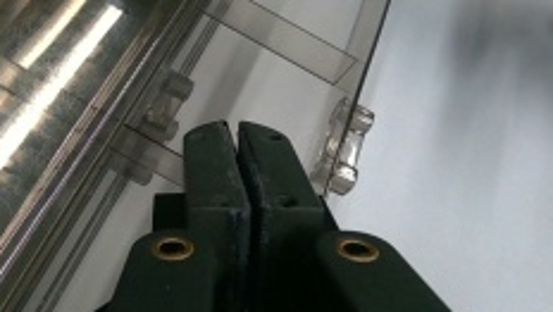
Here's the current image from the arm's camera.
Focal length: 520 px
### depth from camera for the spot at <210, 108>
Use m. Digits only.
0.274

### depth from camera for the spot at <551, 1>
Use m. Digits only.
0.429

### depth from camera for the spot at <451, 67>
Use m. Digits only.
0.355

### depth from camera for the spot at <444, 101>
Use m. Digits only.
0.340

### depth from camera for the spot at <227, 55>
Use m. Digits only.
0.293

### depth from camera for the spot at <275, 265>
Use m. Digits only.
0.082

